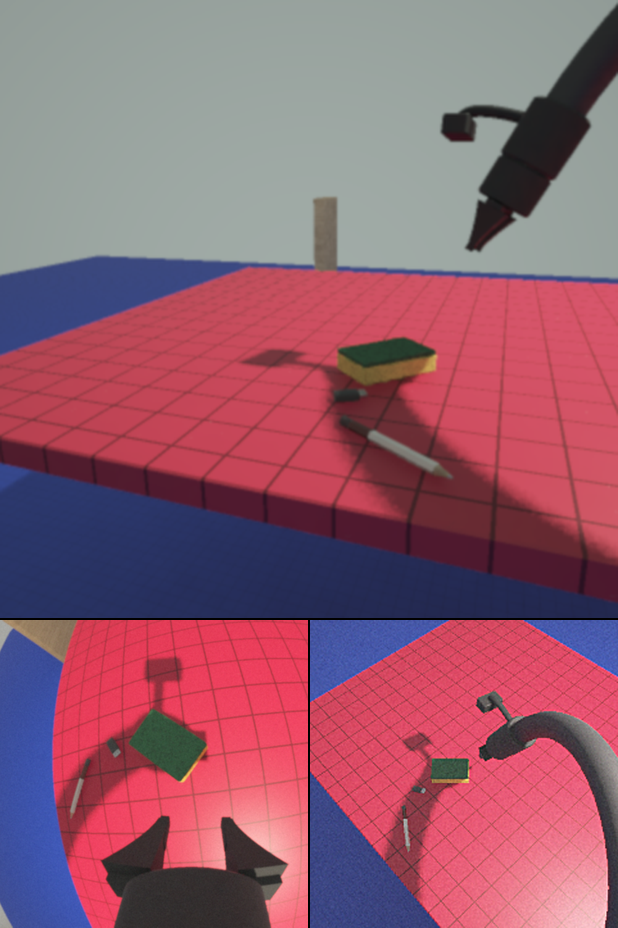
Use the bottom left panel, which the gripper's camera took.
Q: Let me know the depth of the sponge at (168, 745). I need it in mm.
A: Approximately 258 millimeters
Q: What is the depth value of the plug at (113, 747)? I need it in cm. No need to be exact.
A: Approximately 31 centimeters
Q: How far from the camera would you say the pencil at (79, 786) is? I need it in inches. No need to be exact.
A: Approximately 13 inches
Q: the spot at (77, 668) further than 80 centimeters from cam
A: No
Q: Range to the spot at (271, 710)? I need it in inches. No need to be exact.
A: Approximately 9 inches
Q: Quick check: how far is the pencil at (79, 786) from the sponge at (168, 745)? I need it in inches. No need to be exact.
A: Approximately 8 inches
